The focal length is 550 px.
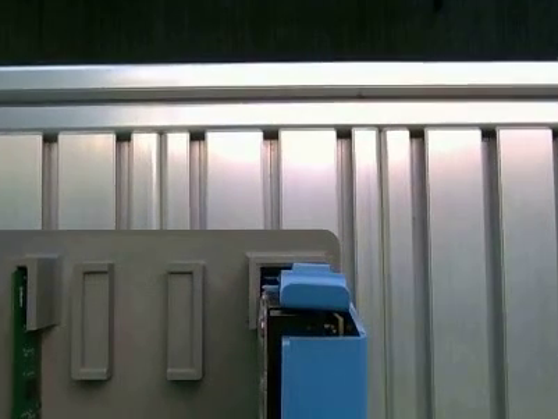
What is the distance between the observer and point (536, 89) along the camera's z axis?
12.22 inches

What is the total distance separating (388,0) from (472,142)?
37.65 inches

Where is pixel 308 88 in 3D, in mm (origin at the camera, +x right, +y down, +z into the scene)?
(16, -65, 302)

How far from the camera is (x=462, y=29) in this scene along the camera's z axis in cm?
117.0

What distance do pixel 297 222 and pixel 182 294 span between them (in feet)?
0.235

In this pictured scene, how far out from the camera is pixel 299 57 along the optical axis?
114.2cm

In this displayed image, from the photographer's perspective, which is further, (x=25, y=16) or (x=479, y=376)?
(x=25, y=16)

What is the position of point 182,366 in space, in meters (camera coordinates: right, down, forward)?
(-0.048, 0.078, 0.270)

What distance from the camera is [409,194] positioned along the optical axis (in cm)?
30.1

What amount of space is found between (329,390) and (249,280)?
151 millimetres

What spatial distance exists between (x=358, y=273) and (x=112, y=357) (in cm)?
13.5

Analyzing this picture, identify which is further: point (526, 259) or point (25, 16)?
point (25, 16)

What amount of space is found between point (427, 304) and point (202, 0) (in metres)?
1.001

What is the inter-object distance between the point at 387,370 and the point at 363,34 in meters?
0.979

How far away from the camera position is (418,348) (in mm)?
294

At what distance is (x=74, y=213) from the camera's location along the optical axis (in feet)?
0.953

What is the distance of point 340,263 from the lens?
0.289 m

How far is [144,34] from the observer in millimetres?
1130

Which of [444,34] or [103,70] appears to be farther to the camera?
[444,34]

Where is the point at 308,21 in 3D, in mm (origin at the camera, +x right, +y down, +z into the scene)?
(60, -385, 1151)

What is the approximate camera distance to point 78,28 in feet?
3.689
